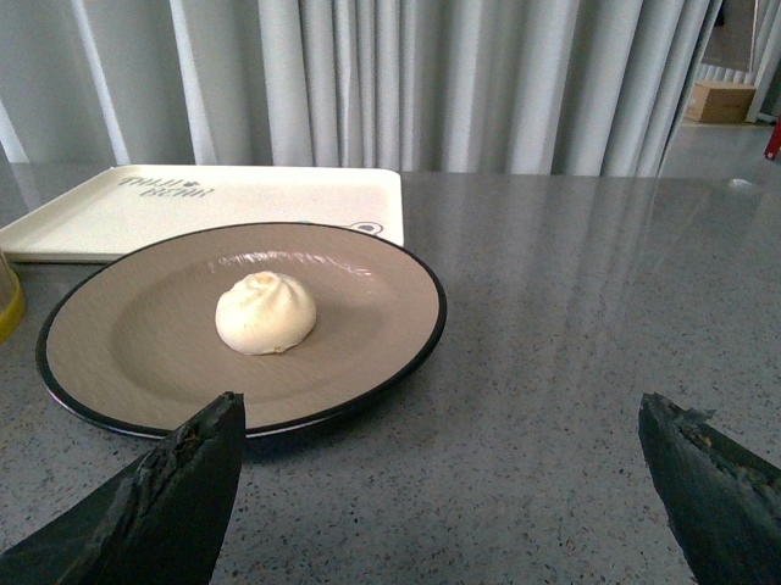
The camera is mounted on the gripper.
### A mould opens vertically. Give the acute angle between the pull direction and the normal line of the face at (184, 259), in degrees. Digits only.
31

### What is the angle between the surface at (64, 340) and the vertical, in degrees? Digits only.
67

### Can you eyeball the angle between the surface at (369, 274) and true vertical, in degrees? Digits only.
59

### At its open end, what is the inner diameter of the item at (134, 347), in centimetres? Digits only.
20.3

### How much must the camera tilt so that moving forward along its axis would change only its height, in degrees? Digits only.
61

